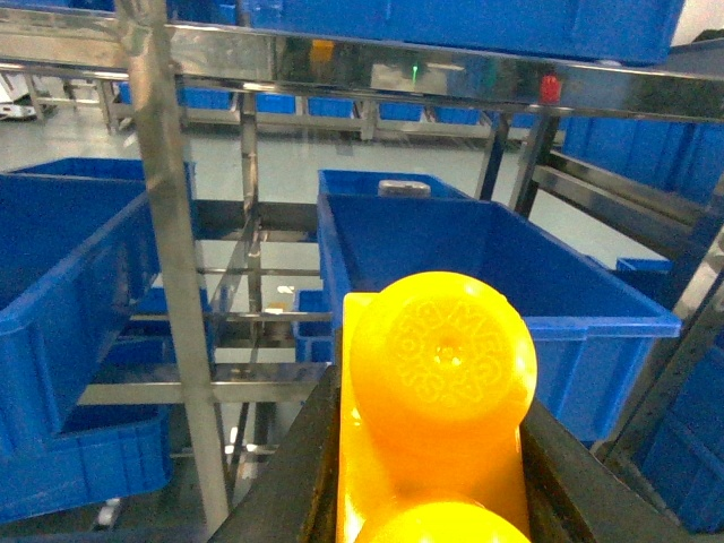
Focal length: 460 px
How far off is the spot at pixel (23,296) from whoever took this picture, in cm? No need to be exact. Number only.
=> 41
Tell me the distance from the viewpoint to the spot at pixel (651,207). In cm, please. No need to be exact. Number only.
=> 87
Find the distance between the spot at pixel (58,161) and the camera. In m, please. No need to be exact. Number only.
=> 1.09
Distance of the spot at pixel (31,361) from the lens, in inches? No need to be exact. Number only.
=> 17
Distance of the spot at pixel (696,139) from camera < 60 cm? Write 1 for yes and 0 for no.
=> 0
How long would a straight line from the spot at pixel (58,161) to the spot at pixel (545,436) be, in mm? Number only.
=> 1325
